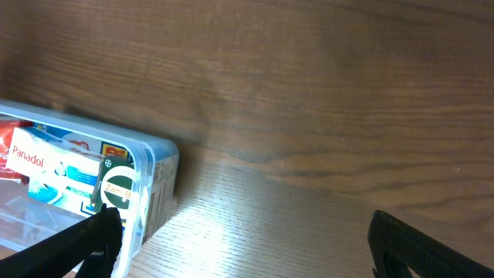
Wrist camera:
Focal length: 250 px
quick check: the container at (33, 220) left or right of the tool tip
left
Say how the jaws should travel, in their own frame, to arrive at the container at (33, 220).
left: 10.8in, down: 6.2in and forward: 6.8in
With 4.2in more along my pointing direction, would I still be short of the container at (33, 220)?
yes
